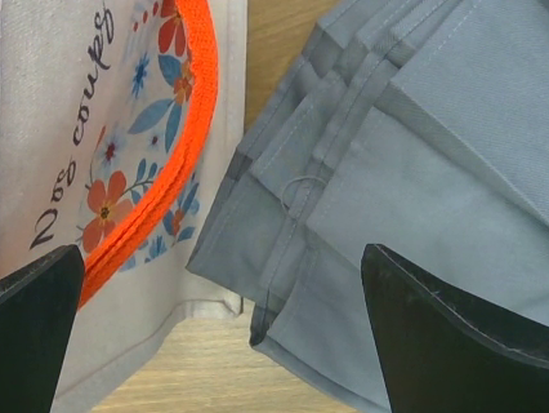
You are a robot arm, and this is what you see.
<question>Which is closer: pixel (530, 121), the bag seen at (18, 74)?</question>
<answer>the bag seen at (18, 74)</answer>
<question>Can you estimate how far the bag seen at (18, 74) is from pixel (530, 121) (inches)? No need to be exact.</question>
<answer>~9 inches</answer>
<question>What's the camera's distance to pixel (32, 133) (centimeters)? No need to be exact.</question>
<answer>~13 centimeters</answer>
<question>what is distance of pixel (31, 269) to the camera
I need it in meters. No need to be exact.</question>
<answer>~0.12 meters</answer>
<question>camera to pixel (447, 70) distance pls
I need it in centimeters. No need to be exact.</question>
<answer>~24 centimeters</answer>
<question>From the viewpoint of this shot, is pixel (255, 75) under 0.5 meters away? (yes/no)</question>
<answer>yes</answer>
